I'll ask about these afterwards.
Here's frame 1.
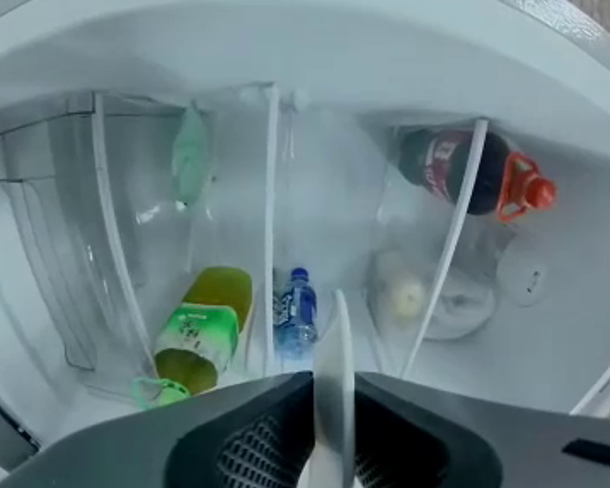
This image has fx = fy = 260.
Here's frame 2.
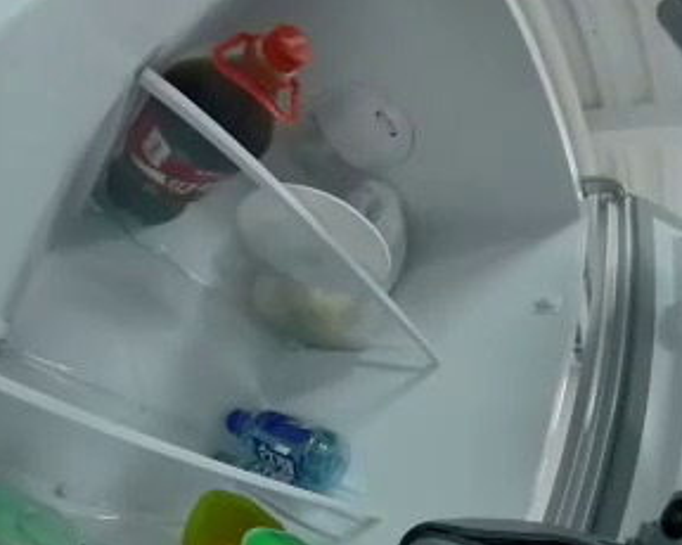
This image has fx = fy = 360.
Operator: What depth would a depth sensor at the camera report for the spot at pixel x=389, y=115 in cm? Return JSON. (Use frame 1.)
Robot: {"estimate_cm": 34.7}
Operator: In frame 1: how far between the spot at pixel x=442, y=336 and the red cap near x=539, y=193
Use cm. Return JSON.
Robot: {"estimate_cm": 34.6}
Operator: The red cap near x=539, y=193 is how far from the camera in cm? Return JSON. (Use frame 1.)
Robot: {"estimate_cm": 18.2}
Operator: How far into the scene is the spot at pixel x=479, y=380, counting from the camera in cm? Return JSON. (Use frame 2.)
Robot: {"estimate_cm": 39.1}
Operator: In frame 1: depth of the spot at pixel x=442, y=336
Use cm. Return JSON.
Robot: {"estimate_cm": 43.7}
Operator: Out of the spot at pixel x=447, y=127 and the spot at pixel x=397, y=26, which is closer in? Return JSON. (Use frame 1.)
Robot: {"estimate": "spot at pixel x=397, y=26"}
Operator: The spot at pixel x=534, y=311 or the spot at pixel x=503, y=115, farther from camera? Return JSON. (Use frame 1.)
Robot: {"estimate": "spot at pixel x=534, y=311"}
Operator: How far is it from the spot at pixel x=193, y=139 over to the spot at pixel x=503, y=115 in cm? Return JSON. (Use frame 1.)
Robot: {"estimate_cm": 40.1}
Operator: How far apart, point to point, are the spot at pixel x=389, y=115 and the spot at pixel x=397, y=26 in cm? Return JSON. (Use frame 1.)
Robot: {"estimate_cm": 31.5}
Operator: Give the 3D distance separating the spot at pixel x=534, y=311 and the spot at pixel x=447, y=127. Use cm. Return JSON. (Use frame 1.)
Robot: {"estimate_cm": 32.4}
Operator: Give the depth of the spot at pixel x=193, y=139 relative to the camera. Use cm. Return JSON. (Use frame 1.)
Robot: {"estimate_cm": 37.5}
